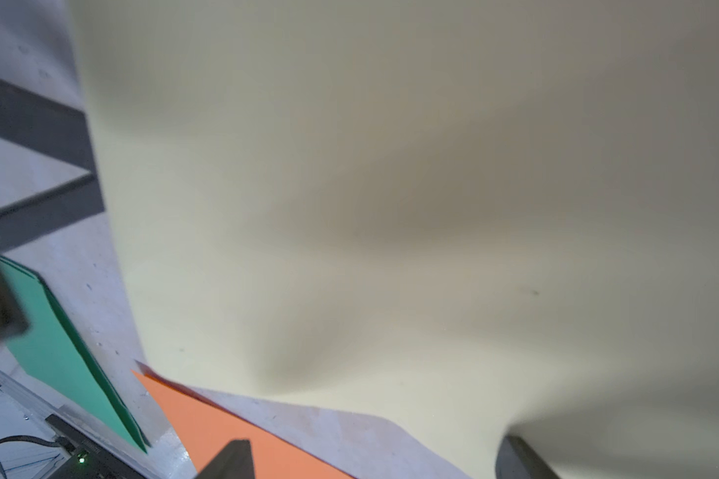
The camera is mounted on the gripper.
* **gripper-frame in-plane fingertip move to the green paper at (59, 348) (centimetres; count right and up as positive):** (-24.1, -8.1)
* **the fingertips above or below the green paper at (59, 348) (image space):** below
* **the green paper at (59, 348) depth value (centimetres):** 24.9
